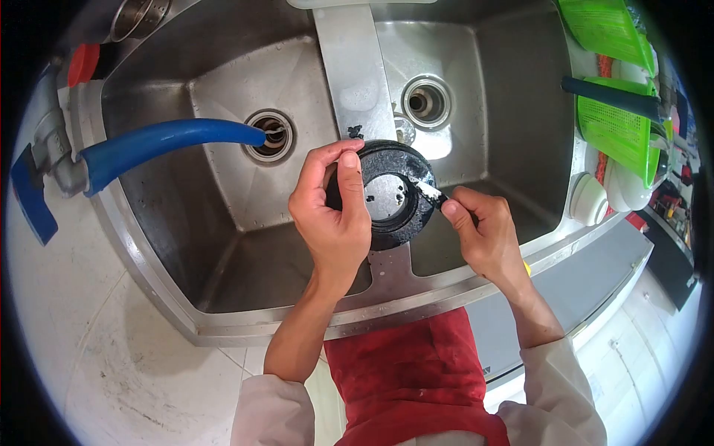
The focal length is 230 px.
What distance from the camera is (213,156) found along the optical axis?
1.364 feet

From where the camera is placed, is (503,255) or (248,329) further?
(248,329)

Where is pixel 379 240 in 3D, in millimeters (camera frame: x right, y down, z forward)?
(21, 16, 241)

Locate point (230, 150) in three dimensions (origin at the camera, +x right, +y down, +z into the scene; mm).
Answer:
(-281, -162, 424)

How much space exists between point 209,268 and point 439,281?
0.409 meters

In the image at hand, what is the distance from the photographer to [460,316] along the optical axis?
1.427ft

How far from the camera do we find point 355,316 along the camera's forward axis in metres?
0.314

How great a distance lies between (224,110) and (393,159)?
41.6cm

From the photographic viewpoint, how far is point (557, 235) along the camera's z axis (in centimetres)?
30.6

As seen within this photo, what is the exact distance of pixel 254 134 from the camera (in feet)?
0.663

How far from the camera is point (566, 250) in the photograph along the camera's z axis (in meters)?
0.322

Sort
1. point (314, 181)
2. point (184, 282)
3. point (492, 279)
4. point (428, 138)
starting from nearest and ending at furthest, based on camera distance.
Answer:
point (314, 181), point (492, 279), point (184, 282), point (428, 138)

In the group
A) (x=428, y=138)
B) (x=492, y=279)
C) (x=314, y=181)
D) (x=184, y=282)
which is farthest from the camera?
(x=428, y=138)

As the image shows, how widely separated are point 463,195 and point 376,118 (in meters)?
0.114

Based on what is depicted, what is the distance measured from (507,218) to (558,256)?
0.938 ft

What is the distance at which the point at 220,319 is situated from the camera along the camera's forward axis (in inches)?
12.43

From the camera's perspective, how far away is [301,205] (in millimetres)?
180

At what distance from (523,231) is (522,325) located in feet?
0.534

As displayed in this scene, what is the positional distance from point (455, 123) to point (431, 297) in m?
0.383

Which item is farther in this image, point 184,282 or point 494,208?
point 184,282

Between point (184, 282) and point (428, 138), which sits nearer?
point (184, 282)

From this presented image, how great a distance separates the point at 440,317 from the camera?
42.2 centimetres

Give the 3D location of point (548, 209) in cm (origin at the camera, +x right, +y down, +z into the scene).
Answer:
(35.8, -3.1, 32.4)
